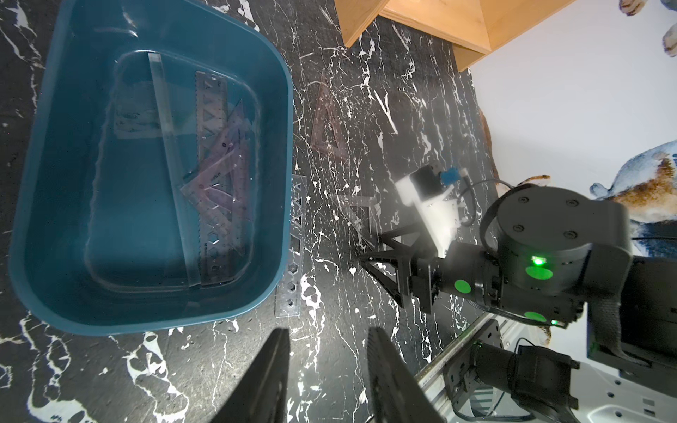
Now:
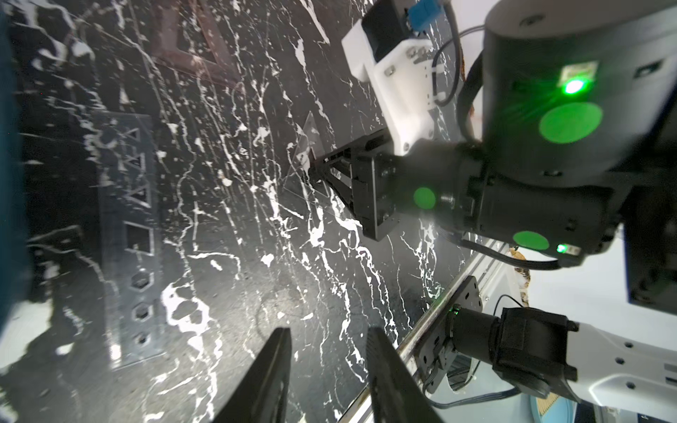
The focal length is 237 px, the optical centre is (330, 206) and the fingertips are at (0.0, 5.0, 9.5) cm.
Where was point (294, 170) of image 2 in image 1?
[372, 215]
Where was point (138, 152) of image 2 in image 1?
[299, 196]
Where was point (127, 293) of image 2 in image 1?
[287, 274]
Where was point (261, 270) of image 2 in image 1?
[348, 277]
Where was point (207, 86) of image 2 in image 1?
[332, 161]
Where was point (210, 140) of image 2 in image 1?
[330, 192]
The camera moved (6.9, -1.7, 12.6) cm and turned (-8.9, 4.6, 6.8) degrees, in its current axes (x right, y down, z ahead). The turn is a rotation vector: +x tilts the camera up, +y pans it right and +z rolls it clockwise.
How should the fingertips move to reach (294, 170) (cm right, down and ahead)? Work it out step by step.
Match in image 1: (372, 215)
Lens distortion: small
Corrected for the turn = (372, 215) rotated by (8.9, -4.6, -6.8) degrees = (351, 174)
Disparity in x = 351 - 294 = 57 px
Pixels from centre = 351 - 330 = 21 px
Depth = (focal length · move right - pixels from centre · move ahead) / disparity = (237 · 6.9 - 21 · 12.6) / 57 = (1635.3 - 264.6) / 57 = 1370.7 / 57 = 24.0 cm
Right of the camera ≈ -3.6 cm
Down from the camera ≈ -3.5 cm
From the fingertips = (right, down, depth) - fingertips = (-3.6, -3.5, 24.0) - (0.0, 5.0, 9.5) = (-3.6, -8.5, 14.5) cm
Between the fingers? no
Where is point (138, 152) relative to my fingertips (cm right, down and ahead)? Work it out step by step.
Match in image 1: (299, 196)
Lens distortion: small
Corrected for the turn = (299, 196) rotated by (8.9, -4.6, -6.8) degrees = (275, 163)
Disparity in x = 275 - 138 = 137 px
Pixels from centre = 275 - 330 = -55 px
Depth = (focal length · move right - pixels from centre · move ahead) / disparity = (237 · 6.9 - (-55) · 12.6) / 137 = (1635.3 - (-693)) / 137 = 2328.3 / 137 = 17.0 cm
Right of the camera ≈ -13.8 cm
Down from the camera ≈ -3.7 cm
From the fingertips = (right, down, depth) - fingertips = (-13.8, -3.7, 17.0) - (0.0, 5.0, 9.5) = (-13.8, -8.7, 7.5) cm
Between the fingers? no
